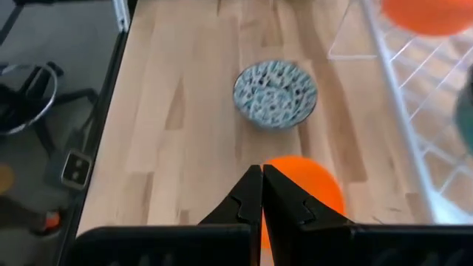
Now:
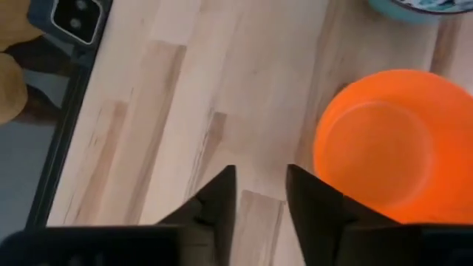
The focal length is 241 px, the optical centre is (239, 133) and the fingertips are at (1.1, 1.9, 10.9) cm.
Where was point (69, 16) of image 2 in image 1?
[72, 171]
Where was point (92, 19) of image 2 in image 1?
[85, 170]
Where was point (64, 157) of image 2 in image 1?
out of view
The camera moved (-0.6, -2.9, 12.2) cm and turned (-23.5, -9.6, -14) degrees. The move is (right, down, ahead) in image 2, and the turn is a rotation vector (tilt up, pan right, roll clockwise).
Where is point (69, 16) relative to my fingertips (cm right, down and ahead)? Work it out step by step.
Match in image 1: (72, 171)
Lens distortion: small
Corrected for the turn = (72, 171) rotated by (23.5, 9.6, 14) degrees = (127, 37)
Disparity in x = 127 - 69 = 58 px
Pixels from centre = 127 - 239 = -112 px
Depth = (focal length * move right - pixels from centre * move ahead) / disparity = (241 * (-0.6) - (-112) * 12.2) / 58 = (-144.6 - (-1366.4)) / 58 = 1221.8 / 58 = 21.1 cm
Right of the camera ≈ -15.2 cm
Down from the camera ≈ -10.3 cm
Offset = (right, down, depth) - fingertips = (-15.2, -10.3, 21.1) - (1.1, 1.9, 10.9) = (-16.3, -12.2, 10.2) cm
Would closing now pinch that exact spot? no
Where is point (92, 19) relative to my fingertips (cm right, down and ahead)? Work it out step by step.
Match in image 1: (85, 170)
Lens distortion: small
Corrected for the turn = (85, 170) rotated by (23.5, 9.6, 14) degrees = (139, 38)
Disparity in x = 139 - 92 = 47 px
Pixels from centre = 139 - 239 = -100 px
Depth = (focal length * move right - pixels from centre * move ahead) / disparity = (241 * (-0.6) - (-100) * 12.2) / 47 = (-144.6 - (-1220)) / 47 = 1075.4 / 47 = 22.9 cm
Right of the camera ≈ -14.1 cm
Down from the camera ≈ -11.0 cm
Offset = (right, down, depth) - fingertips = (-14.1, -11.0, 22.9) - (1.1, 1.9, 10.9) = (-15.2, -12.9, 12.0) cm
Would closing now pinch that exact spot? no
